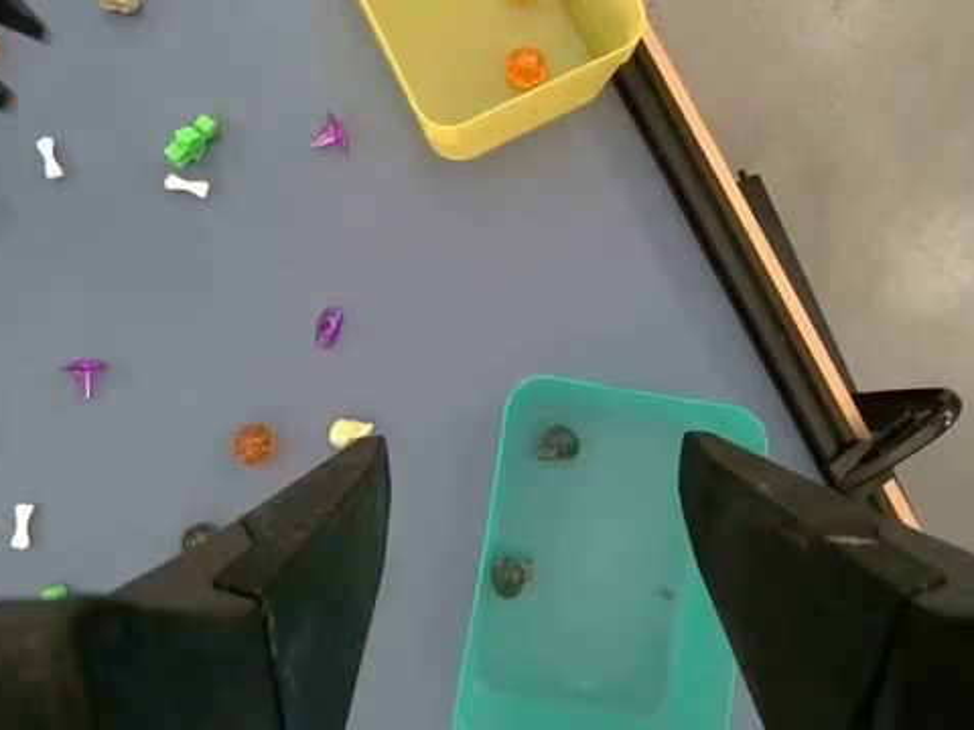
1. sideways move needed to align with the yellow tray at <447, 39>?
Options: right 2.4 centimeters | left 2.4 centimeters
left 2.4 centimeters
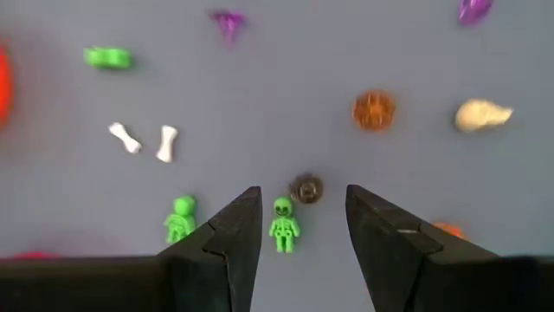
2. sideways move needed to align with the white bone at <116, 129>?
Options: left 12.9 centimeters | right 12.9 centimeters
left 12.9 centimeters
